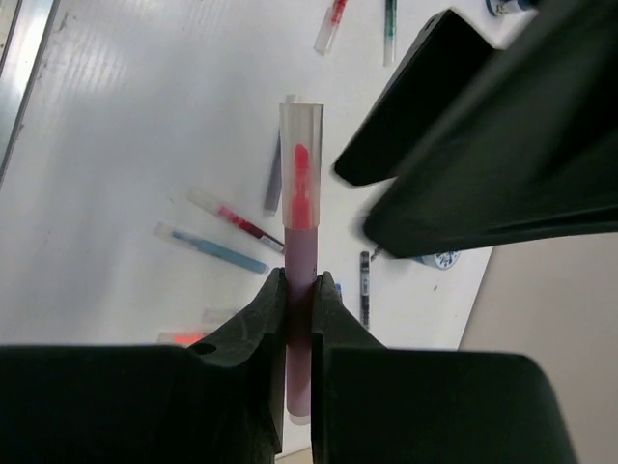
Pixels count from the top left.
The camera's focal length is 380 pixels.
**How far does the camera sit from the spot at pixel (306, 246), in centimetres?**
12.2cm

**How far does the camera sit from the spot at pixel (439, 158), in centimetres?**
8.0cm

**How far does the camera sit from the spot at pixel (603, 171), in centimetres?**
8.0cm

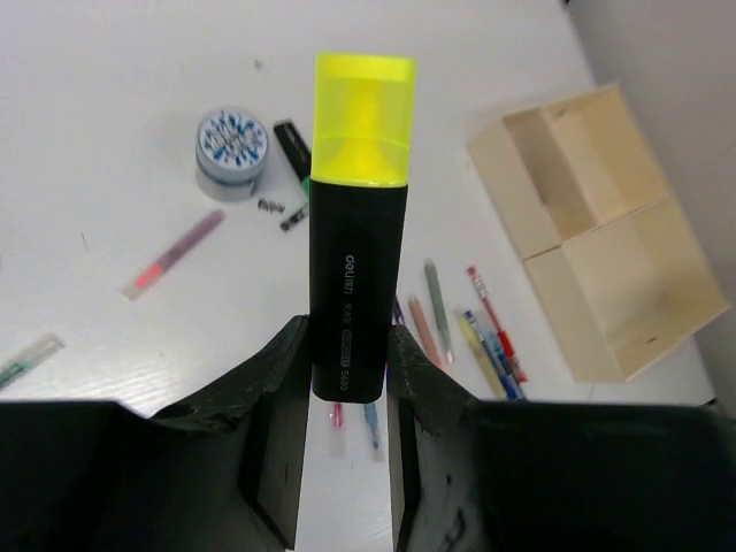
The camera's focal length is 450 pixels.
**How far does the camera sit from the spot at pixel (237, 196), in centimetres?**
44.6cm

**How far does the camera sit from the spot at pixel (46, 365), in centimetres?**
37.2cm

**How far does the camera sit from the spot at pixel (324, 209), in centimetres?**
12.2cm

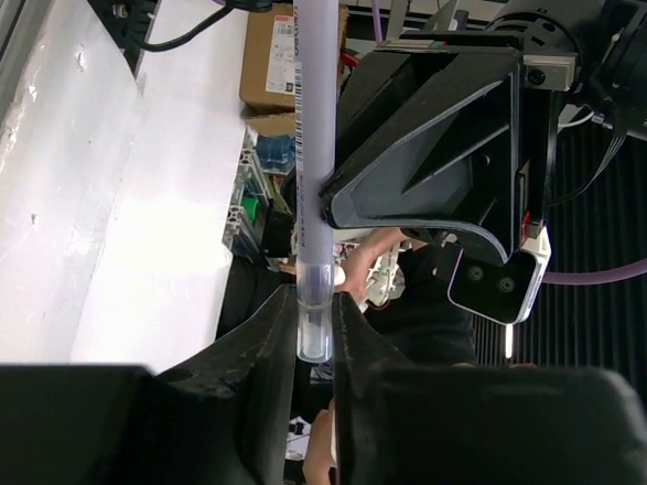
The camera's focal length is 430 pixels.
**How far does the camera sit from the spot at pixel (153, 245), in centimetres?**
52.1cm

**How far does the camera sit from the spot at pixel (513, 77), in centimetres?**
14.2cm

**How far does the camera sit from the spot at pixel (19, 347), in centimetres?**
31.1cm

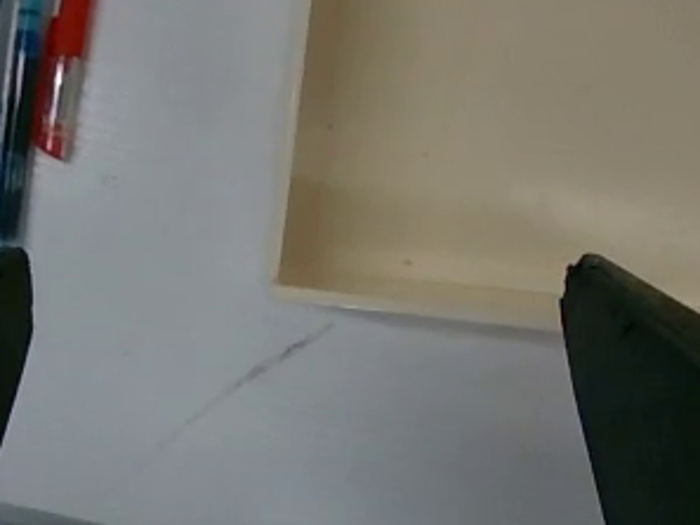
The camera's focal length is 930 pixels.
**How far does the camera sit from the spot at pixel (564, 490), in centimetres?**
35.8cm

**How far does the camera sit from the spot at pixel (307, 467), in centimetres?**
34.5cm

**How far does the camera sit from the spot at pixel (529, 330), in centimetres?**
35.1cm

